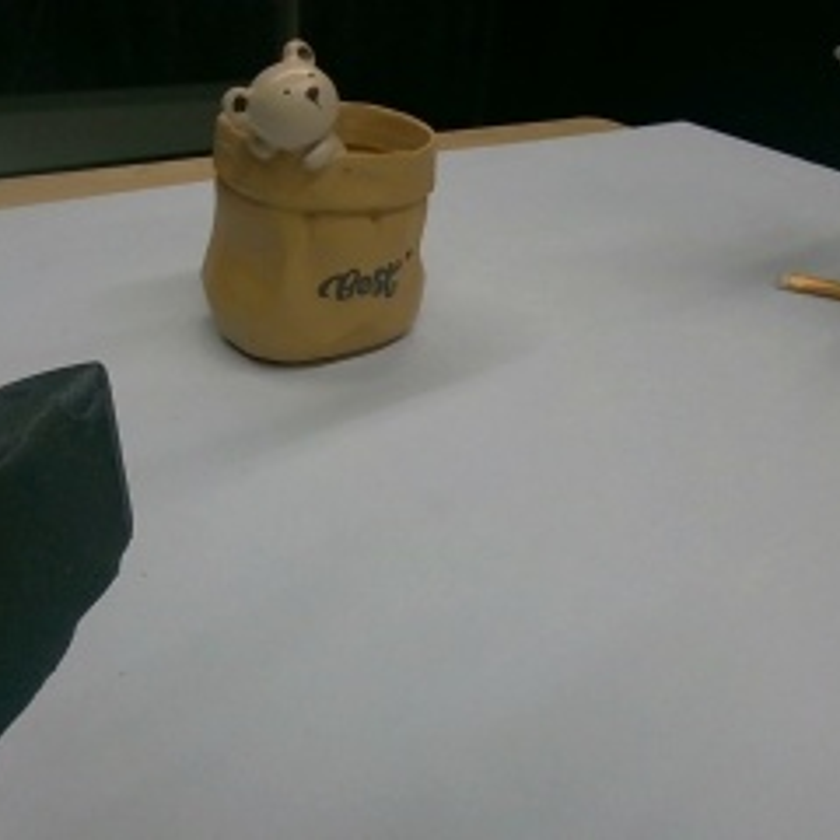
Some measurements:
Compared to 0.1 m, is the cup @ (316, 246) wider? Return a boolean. false
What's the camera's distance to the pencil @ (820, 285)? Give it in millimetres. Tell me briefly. In camera coordinates, the pencil @ (820, 285) has a depth of 394 mm.
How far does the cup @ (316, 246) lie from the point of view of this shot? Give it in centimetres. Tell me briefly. The cup @ (316, 246) is at a depth of 25.6 cm.
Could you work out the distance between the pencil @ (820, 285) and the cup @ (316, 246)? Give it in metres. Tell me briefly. The pencil @ (820, 285) and the cup @ (316, 246) are 0.277 m apart.
